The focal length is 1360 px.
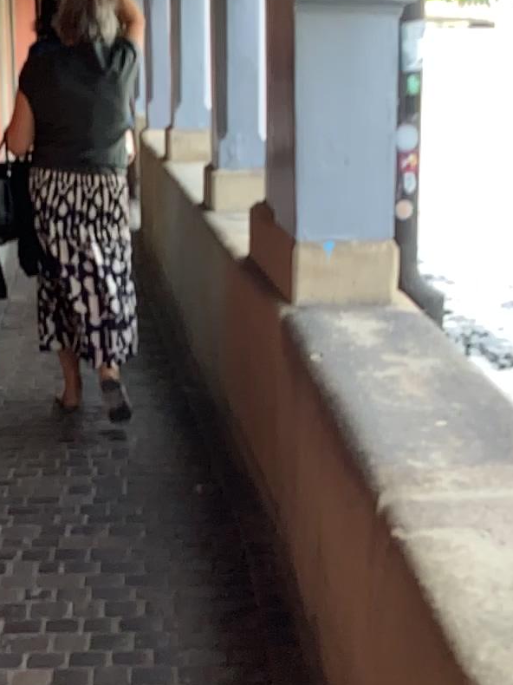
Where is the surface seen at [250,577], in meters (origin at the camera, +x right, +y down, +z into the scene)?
(-0.02, 0.63, 3.67)

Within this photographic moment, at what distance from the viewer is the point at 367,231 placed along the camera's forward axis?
12.8 ft

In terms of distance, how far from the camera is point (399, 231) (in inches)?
161

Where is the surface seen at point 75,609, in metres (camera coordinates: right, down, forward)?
(-0.46, 0.68, 3.45)

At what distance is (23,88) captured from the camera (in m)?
4.85

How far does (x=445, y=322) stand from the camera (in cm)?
362

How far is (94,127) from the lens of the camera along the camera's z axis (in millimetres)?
4936

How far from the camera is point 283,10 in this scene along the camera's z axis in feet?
12.0

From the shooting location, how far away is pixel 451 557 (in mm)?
2120

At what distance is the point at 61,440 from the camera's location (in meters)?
4.81

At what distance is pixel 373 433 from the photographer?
107 inches
